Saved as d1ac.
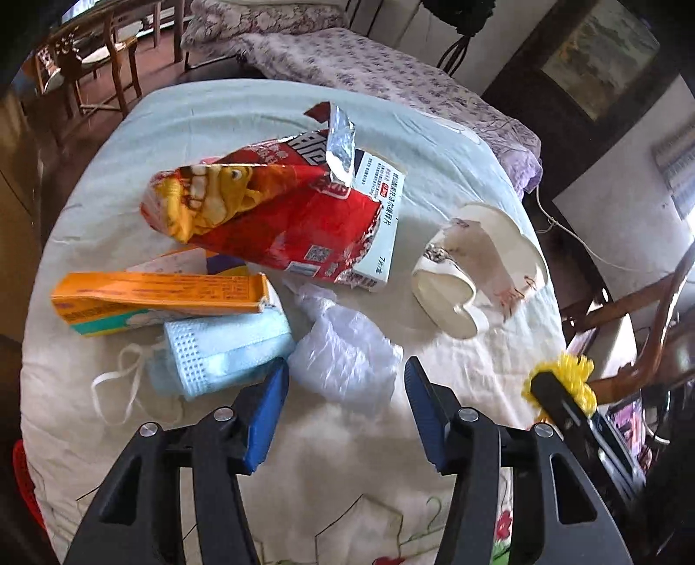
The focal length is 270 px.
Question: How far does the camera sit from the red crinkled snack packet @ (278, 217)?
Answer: ~93 mm.

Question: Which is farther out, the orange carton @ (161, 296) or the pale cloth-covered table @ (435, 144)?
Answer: The pale cloth-covered table.

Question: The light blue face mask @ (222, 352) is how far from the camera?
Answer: ~102 mm.

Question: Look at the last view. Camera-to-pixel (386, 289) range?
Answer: ~168 mm.

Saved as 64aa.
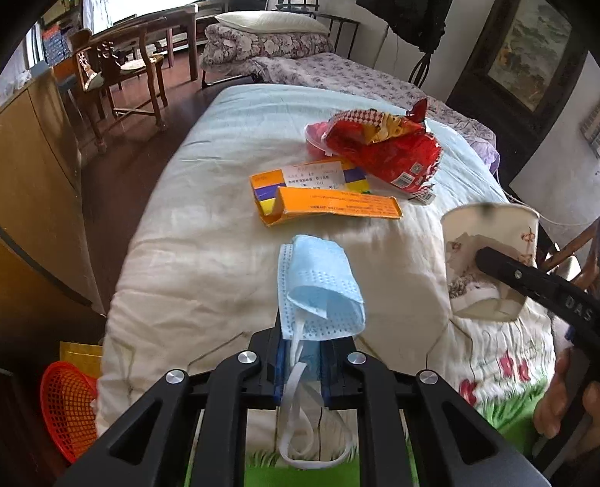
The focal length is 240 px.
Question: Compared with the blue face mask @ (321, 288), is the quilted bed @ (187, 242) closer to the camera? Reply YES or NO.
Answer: NO.

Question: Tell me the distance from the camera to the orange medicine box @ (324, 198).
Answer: ~154 mm.

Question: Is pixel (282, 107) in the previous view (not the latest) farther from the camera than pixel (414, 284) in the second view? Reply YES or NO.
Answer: YES.

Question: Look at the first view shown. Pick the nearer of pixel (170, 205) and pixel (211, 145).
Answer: Pixel (170, 205).

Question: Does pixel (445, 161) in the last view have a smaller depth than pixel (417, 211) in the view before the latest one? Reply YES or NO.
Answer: NO.

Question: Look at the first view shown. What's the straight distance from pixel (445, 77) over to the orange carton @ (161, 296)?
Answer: ~1291 mm.

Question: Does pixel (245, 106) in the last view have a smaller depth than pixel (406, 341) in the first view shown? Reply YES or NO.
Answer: NO.

